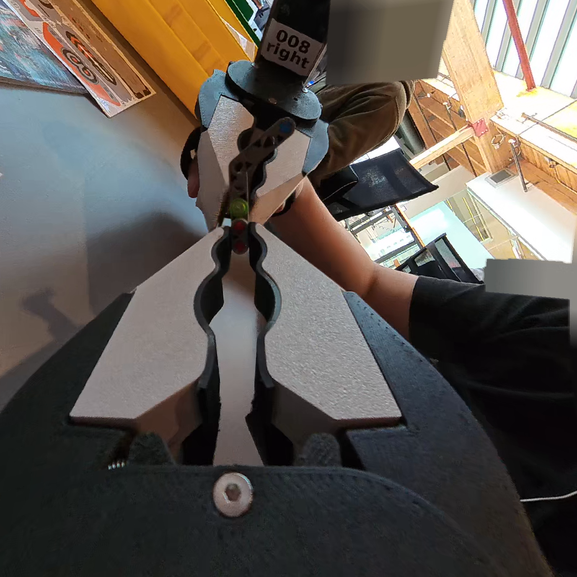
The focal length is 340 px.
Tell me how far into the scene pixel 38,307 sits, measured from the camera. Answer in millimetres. It's about 142 mm away.
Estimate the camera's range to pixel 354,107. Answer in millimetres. It's 1145 mm away.
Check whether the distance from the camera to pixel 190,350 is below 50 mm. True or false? false
